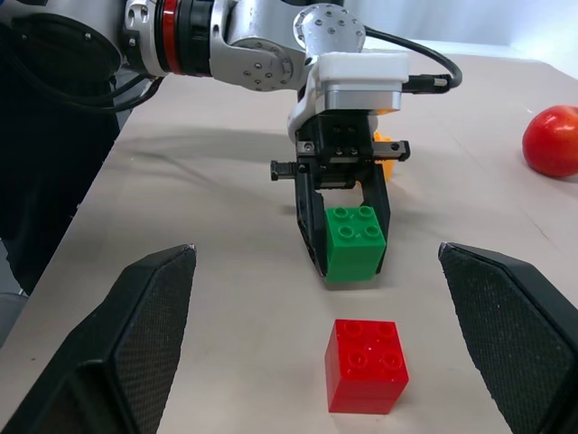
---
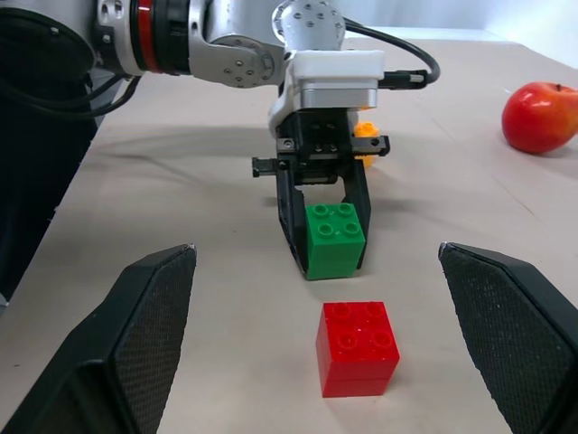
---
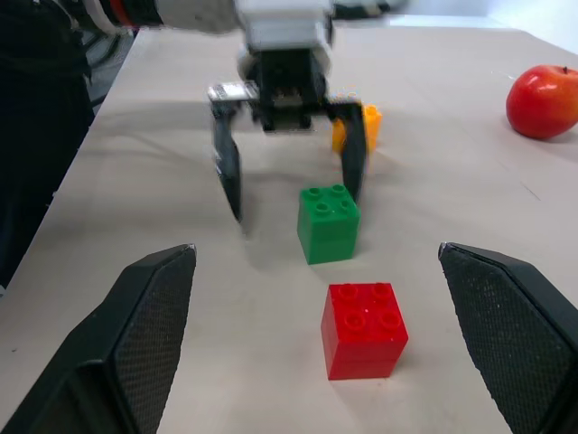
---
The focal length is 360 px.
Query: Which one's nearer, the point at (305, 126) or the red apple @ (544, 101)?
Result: point at (305, 126)
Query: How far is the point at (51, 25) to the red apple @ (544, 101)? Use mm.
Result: 450
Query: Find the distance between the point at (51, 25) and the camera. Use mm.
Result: 283
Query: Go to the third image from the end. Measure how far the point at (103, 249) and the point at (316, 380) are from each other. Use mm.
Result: 166
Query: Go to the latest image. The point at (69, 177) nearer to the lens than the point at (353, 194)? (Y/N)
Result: N.
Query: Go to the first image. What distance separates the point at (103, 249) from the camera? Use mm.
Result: 245
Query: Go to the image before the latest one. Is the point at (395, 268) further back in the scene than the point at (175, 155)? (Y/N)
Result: N.
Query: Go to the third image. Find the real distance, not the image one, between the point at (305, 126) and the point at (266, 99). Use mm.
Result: 39
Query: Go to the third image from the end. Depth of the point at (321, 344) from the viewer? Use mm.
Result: 202
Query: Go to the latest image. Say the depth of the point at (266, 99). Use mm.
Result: 219
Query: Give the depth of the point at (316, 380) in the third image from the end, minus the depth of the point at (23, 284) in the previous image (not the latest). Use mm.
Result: -29
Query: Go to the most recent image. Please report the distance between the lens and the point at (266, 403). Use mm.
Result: 160
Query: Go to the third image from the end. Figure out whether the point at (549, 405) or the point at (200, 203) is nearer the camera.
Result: point at (549, 405)
